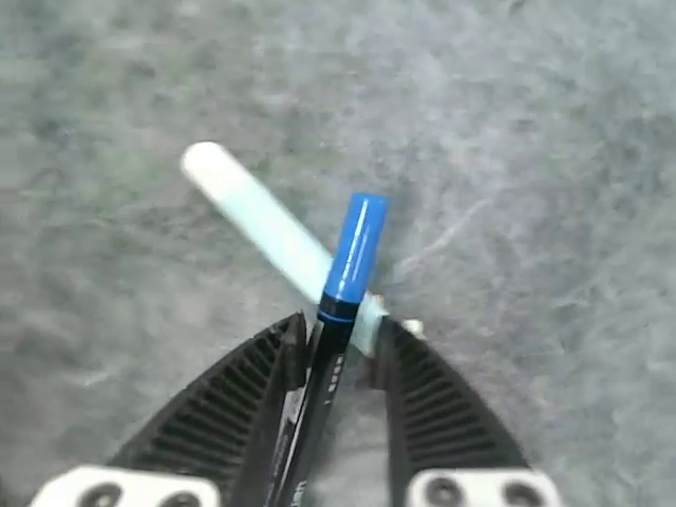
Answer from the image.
Estimate the distance from the camera to the spot at x=360, y=126.
A. 28.8 cm
B. 13.6 cm
B
Depth of the spot at x=157, y=344 from the viewer?
A. 13.6 cm
B. 28.1 cm
A
Does the spot at x=119, y=338 sit beyond the 8 cm mark from the camera?
A. No
B. Yes
B
Find the real distance, not the image one, between the spot at x=157, y=344 and the spot at x=527, y=165.
A. 3.4 cm
B. 11.9 cm
C. 7.8 cm
D. 5.1 cm
B
Give me the range from the camera to the spot at x=495, y=385.
A. 30.4 cm
B. 14.2 cm
B
How far off is the spot at x=98, y=105 from whoever took this picture?
A. 3.8 cm
B. 7.1 cm
C. 2.1 cm
D. 13.1 cm
D
Camera distance of the spot at x=527, y=165?
A. 14.0 cm
B. 27.9 cm
C. 111.5 cm
D. 55.8 cm
A
